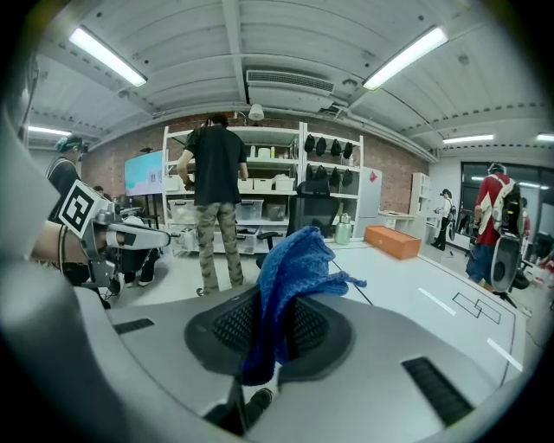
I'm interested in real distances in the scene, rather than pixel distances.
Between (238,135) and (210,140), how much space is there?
1078 millimetres

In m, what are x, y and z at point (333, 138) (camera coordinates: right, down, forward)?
(0.841, -1.213, 1.648)

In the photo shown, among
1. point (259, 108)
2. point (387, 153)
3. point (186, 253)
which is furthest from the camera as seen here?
point (387, 153)

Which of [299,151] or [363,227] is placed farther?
[363,227]

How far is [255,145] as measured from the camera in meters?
2.150

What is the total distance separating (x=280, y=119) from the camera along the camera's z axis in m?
2.154

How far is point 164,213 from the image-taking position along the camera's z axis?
1632 millimetres

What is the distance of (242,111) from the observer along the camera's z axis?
6.663 feet

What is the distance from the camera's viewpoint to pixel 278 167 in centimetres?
217.3

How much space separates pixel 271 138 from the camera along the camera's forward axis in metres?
1.916

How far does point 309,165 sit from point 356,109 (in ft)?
6.895

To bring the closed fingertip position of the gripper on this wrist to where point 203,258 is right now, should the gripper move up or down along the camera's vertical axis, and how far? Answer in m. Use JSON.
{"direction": "down", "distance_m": 0.269}

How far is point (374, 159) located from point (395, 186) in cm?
96.1

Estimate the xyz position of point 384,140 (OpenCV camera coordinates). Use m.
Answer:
(2.688, -1.984, 2.390)

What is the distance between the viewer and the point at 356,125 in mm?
2036

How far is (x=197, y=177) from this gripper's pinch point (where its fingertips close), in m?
1.064

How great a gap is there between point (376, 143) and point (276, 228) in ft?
10.283

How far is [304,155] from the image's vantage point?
1.678 metres

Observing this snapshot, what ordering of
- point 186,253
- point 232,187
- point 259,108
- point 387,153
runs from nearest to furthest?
point 232,187, point 259,108, point 186,253, point 387,153

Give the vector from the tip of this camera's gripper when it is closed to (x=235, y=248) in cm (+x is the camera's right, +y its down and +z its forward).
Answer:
(-37.6, 21.5, 108.4)

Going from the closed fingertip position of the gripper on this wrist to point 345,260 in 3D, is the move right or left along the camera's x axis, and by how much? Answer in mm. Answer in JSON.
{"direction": "right", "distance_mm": 254}

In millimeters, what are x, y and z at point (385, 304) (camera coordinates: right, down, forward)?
(245, 189, 212)

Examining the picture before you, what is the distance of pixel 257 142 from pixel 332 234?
2125 mm

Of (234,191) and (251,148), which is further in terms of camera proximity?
(251,148)

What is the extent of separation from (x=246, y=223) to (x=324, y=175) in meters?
1.271

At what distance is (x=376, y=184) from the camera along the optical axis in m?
1.906
